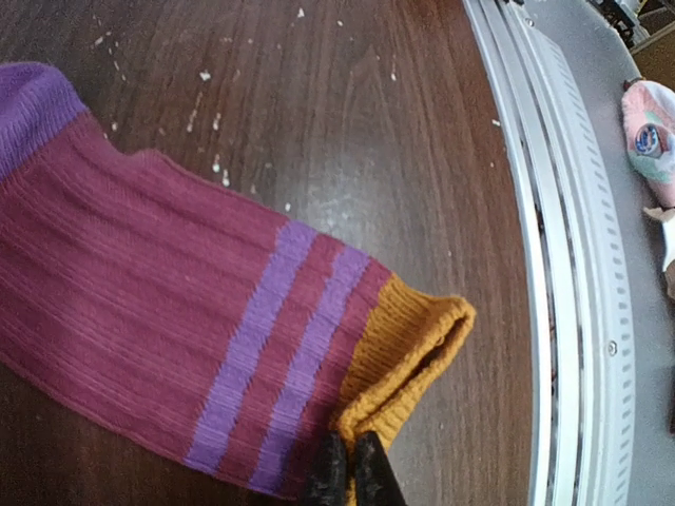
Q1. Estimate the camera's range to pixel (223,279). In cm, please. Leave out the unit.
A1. 9.7

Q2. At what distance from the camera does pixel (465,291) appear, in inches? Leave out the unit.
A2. 5.6

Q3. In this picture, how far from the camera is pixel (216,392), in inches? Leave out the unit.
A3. 3.5

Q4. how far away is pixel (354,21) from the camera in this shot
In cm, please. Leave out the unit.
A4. 15.3

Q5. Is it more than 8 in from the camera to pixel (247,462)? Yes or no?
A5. no

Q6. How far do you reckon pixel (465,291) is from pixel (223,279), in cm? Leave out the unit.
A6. 9.5

